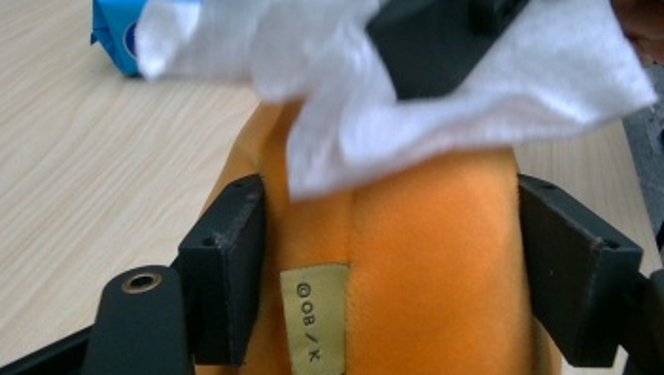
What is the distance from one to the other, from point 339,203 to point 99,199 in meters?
0.202

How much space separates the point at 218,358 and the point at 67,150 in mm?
243

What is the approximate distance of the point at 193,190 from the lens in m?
0.236

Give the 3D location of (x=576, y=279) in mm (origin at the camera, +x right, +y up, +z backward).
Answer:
(43, -16, -70)

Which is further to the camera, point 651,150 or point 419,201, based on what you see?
point 651,150

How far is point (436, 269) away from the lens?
74 millimetres

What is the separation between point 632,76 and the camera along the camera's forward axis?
7.9 cm

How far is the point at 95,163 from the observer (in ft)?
0.824

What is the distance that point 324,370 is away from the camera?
0.074 metres

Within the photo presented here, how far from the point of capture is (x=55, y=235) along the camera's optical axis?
217 millimetres

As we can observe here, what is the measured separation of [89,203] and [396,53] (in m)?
0.218

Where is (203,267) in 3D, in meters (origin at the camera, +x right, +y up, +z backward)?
(-0.021, -0.013, -0.068)

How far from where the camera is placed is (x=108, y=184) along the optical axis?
0.240 m

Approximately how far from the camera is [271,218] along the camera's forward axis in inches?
3.37

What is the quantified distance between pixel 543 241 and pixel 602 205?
7.16 inches

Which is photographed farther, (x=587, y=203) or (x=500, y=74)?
(x=587, y=203)

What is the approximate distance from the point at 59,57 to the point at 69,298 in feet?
0.746

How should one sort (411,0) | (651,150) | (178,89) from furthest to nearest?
(651,150)
(178,89)
(411,0)

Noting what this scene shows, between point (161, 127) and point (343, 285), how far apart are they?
23.4cm

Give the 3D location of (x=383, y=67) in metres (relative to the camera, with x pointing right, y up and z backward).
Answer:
(0.009, 0.021, -0.072)

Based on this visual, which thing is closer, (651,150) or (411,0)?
(411,0)

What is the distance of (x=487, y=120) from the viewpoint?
0.084 m

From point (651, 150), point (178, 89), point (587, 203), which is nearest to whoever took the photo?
point (587, 203)
